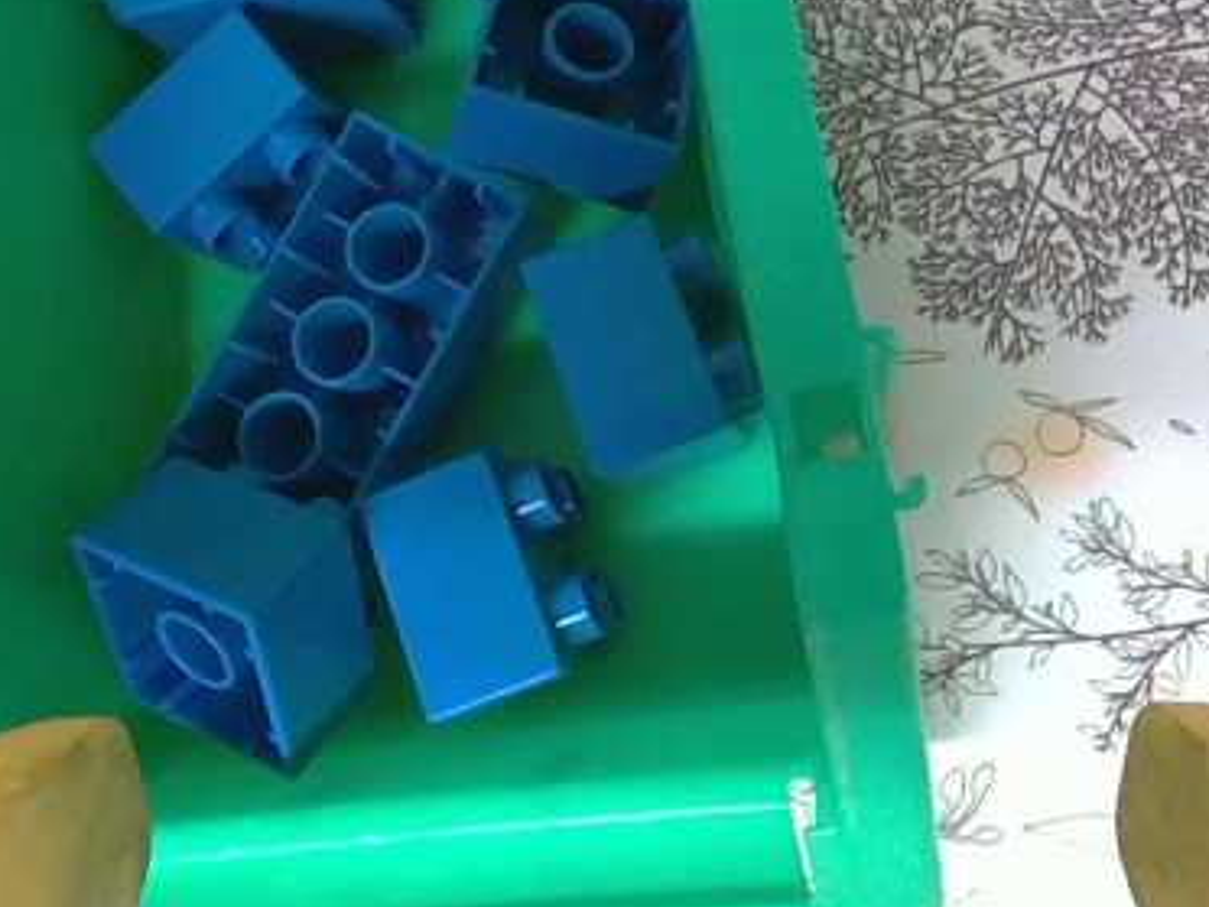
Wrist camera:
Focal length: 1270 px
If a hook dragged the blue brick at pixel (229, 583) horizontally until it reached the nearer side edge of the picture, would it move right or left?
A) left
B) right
A)
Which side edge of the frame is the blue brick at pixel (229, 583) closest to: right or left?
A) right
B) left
B)
